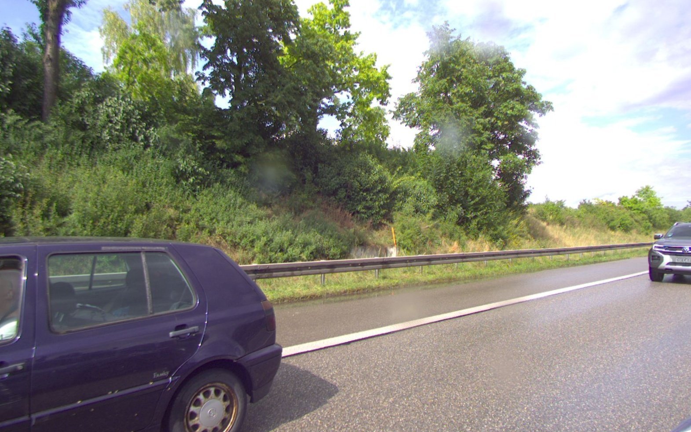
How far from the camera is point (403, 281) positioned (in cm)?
1188

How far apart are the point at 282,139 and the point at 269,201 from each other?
369cm

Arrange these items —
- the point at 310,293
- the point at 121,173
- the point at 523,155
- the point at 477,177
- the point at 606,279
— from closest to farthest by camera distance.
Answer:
the point at 310,293 → the point at 121,173 → the point at 606,279 → the point at 477,177 → the point at 523,155

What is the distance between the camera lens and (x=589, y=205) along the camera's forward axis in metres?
54.8

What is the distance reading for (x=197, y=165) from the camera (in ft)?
46.5

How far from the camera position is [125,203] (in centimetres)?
1067

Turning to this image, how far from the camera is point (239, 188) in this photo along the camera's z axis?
14.7 m

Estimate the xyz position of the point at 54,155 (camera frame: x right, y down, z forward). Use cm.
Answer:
(-791, -160, 1146)

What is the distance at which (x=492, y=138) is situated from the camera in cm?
2907

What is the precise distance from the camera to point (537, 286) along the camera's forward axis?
1199cm

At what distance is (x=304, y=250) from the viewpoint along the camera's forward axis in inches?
525

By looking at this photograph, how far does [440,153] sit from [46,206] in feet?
57.0

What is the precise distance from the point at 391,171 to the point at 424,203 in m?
2.73

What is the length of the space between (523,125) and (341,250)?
16020 millimetres

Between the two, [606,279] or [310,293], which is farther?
[606,279]

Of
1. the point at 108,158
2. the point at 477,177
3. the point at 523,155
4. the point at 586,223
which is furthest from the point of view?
the point at 586,223

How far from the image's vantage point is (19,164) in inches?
411

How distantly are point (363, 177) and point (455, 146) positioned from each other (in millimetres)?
10452

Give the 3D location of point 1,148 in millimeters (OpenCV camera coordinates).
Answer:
(-8692, -1655, 10558)

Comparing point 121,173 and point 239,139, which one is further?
point 239,139

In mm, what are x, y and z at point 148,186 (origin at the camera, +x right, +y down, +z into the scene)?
(-5611, -818, 12163)

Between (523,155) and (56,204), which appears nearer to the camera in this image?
(56,204)

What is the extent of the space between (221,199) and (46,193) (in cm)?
486
